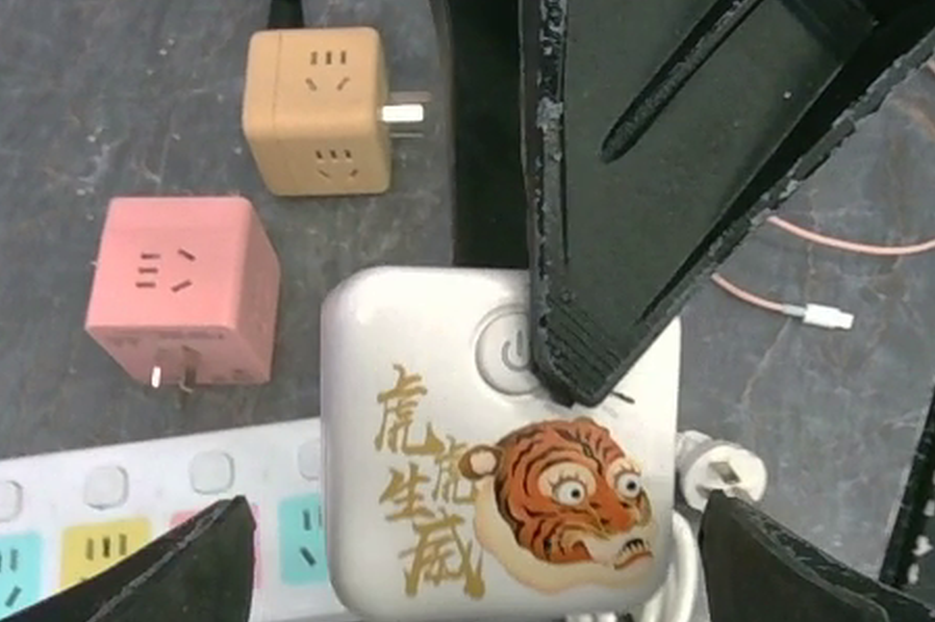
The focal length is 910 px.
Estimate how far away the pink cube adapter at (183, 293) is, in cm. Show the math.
Real size ≈ 7.6 cm
Edges: (183, 198), (183, 381)
Size in the image = 381 − 198 = 183 px
Depth = focal length × real size / size in the image = 910 × 7.6 / 183 = 37.8 cm
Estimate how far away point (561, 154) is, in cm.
12.9
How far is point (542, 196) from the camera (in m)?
0.129
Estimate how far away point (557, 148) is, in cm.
12.8
